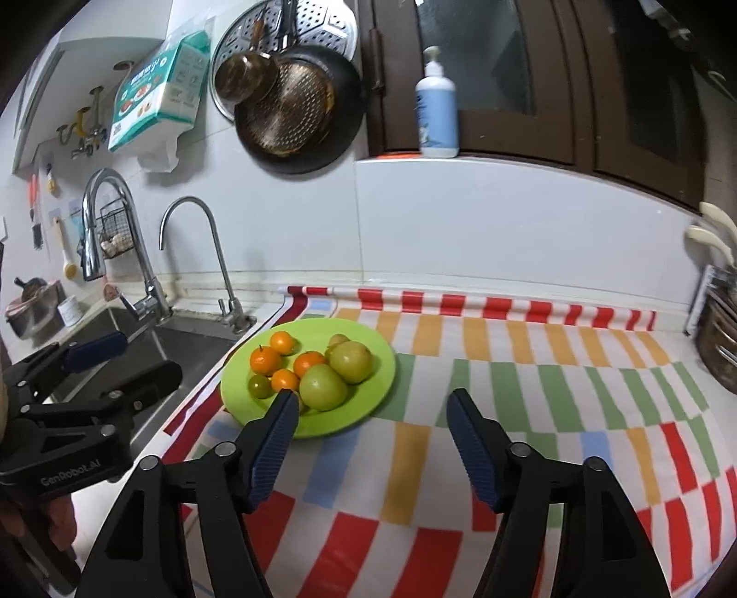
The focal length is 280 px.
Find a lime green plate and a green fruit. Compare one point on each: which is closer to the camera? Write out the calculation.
Lime green plate: at (313, 333), depth ≈ 41.6 cm
Green fruit: at (323, 391), depth ≈ 27.4 cm
Compare the depths: 27.4 < 41.6
Answer: green fruit
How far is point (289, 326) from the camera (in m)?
0.422
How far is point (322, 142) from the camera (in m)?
0.346
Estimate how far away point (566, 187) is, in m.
0.320
